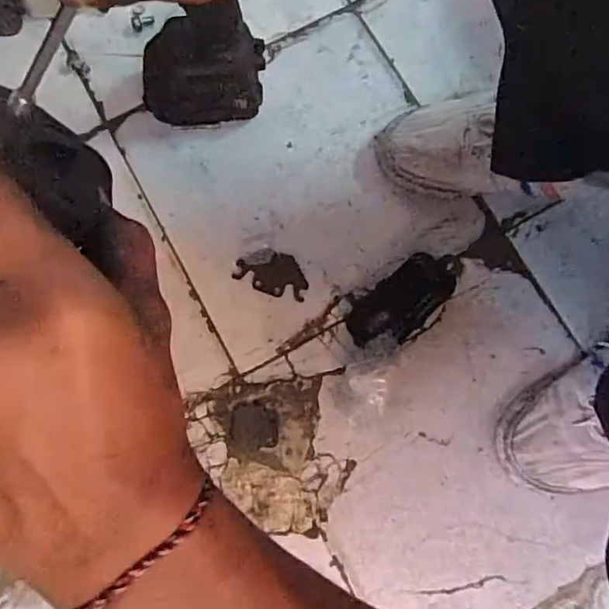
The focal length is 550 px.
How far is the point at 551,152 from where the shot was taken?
443 millimetres

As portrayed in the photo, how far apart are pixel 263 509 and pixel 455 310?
0.263m

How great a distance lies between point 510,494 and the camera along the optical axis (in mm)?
520

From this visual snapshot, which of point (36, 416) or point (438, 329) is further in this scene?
point (438, 329)

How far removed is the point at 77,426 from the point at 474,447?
0.449 meters

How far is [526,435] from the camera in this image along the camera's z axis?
19.69 inches

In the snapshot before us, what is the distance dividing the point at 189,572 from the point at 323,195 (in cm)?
44.7

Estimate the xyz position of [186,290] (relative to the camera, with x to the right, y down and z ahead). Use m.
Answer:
(-0.118, -0.014, 0.538)

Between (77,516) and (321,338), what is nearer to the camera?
(77,516)

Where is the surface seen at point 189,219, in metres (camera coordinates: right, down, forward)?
(-0.118, -0.087, 0.551)

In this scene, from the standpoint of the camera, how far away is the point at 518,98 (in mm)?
406

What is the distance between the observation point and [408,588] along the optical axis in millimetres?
508

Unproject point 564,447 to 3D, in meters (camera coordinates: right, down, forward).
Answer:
(0.223, 0.122, 0.495)

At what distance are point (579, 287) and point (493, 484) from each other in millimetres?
210

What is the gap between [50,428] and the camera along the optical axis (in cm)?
14.3

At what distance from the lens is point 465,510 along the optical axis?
51.9cm

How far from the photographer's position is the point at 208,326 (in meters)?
0.531

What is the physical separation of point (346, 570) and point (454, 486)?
123 millimetres

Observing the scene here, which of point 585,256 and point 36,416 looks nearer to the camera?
point 36,416

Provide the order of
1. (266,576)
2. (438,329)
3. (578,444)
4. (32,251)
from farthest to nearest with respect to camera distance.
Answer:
(438,329) → (578,444) → (266,576) → (32,251)

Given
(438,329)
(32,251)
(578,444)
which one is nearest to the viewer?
(32,251)

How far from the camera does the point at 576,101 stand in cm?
40.0
